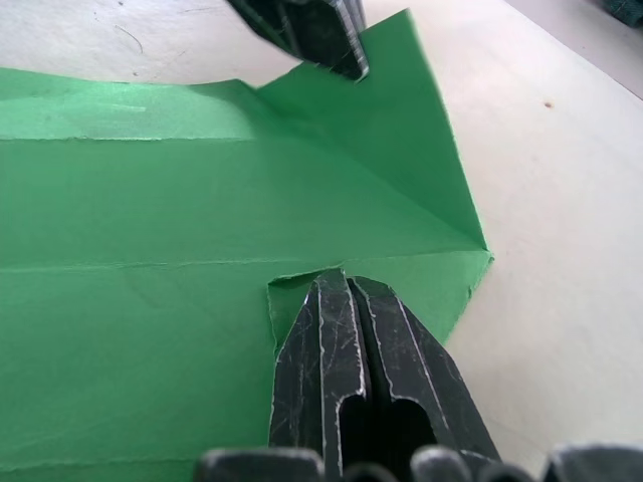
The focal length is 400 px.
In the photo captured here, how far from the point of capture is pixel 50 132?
12.3 cm

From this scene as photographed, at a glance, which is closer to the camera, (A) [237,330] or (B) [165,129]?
(A) [237,330]

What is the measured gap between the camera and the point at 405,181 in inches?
5.01

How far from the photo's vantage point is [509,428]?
93 mm

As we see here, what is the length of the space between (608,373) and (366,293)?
0.261 feet

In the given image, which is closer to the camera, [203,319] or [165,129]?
[203,319]

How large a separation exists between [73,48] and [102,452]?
0.138m

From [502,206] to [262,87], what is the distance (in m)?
0.097

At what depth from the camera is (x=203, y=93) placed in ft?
0.473

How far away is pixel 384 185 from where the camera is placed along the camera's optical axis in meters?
0.130

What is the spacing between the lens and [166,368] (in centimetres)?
8.8

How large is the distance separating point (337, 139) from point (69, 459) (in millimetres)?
111

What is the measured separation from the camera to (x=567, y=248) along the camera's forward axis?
12.9 cm

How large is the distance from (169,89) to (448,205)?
106 mm

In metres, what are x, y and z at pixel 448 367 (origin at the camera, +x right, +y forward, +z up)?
(0.021, 0.065, -0.021)

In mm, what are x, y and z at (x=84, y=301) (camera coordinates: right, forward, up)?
(-57, 94, -15)

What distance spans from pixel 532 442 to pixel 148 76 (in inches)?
6.41

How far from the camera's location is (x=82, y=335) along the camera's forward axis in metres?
0.089

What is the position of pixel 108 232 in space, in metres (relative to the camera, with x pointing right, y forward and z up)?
(-0.058, 0.106, 0.002)

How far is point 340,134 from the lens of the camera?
0.133m

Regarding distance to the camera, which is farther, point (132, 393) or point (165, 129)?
point (165, 129)
